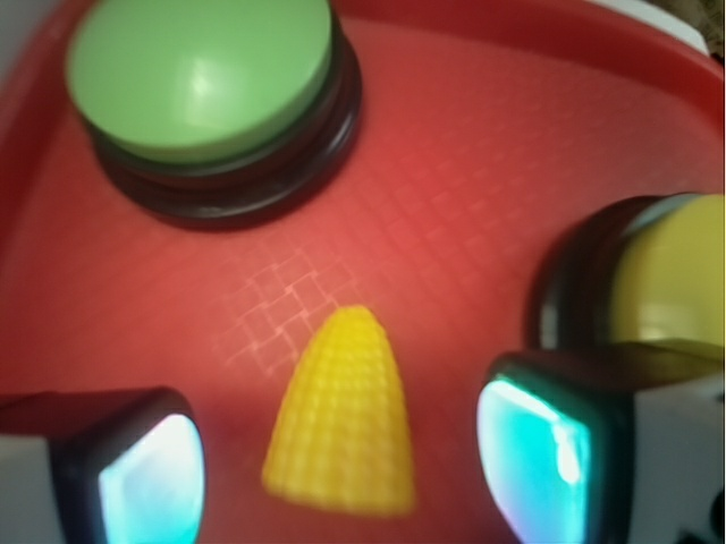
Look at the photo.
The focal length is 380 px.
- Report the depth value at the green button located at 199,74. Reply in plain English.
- About 8.8 cm.
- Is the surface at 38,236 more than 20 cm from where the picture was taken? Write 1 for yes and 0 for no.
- 0
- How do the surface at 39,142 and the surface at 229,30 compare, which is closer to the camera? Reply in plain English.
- The surface at 229,30 is closest.
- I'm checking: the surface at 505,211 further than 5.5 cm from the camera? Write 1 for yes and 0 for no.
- 1
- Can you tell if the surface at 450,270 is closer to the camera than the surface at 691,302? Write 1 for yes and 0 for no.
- 0
